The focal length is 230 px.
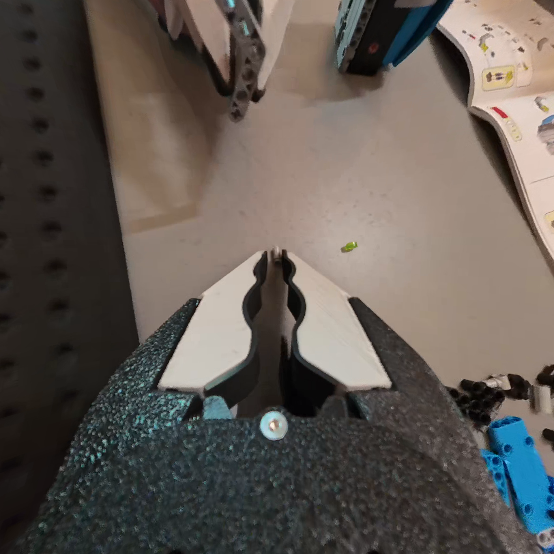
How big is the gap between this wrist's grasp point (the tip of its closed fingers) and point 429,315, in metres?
0.12

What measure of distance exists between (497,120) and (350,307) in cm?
23.0

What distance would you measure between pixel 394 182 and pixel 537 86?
17.9cm

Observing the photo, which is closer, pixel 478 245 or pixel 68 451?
pixel 68 451

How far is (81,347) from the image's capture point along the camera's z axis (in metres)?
0.12

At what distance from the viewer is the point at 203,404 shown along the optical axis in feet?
0.20

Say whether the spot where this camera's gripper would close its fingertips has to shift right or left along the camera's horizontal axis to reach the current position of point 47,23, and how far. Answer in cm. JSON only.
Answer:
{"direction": "left", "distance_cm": 14.5}

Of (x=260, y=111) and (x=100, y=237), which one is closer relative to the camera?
(x=100, y=237)

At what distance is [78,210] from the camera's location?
12.9cm

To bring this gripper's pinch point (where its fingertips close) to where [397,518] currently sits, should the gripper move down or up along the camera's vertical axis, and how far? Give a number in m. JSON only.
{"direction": "down", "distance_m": 0.056}

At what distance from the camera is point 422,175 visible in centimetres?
18.6

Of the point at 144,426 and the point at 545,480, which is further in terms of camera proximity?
the point at 545,480

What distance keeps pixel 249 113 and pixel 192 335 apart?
6.88 inches

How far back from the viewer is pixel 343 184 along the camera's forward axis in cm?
17.5

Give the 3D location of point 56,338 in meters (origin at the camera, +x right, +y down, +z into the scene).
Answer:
(-0.108, 0.030, 0.113)

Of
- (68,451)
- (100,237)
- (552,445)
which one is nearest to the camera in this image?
(68,451)

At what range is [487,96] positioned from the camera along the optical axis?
0.668ft

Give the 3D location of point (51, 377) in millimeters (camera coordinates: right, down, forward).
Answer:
(-106, 47, 110)

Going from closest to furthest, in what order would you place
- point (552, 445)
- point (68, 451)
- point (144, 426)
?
1. point (144, 426)
2. point (68, 451)
3. point (552, 445)

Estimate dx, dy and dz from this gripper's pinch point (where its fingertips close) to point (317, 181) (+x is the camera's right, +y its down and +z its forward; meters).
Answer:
(0.031, -0.056, 0.021)

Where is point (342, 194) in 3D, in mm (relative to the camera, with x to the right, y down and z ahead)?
(49, -62, 173)

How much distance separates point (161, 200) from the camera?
6.07 inches

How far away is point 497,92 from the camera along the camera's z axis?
20.5 centimetres

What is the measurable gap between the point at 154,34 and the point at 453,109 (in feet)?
0.83

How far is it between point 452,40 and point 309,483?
329 millimetres

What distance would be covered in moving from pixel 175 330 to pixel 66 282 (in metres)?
0.08

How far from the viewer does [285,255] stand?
12.7 cm
